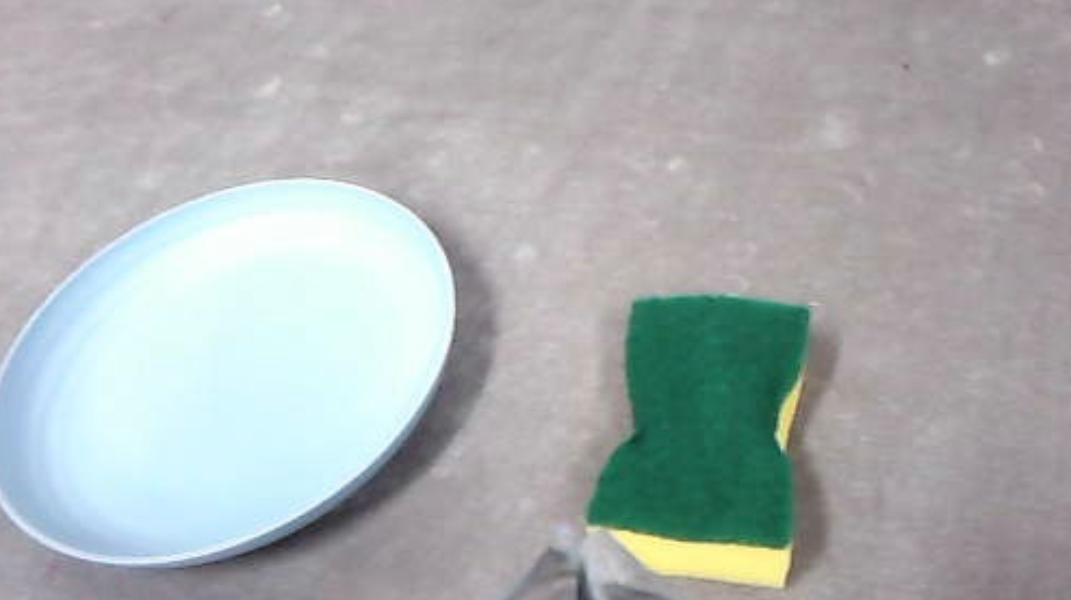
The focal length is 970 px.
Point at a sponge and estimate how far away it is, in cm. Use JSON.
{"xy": [692, 494], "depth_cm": 31.6}
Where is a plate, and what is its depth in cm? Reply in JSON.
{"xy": [241, 356], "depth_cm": 42.6}
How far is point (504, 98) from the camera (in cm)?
51.2
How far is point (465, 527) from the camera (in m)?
0.36
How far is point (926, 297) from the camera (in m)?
0.39
